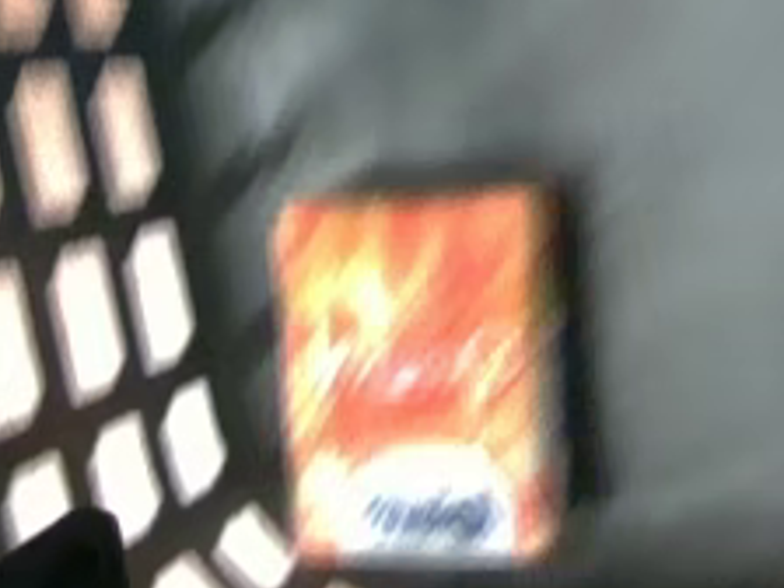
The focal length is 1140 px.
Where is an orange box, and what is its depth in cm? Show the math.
Pixel: (418, 271)
Endpoints: (414, 198), (430, 558)
Apparent size = √((430 − 414)² + (558 − 198)²) = 360 px
Real size ≈ 7.4 cm
Distance from the camera = focal length × real size / apparent size = 1140 × 7.4 / 360 = 23.4 cm
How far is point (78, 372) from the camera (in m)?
0.221
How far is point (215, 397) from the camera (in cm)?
25.7
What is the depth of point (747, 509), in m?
0.236
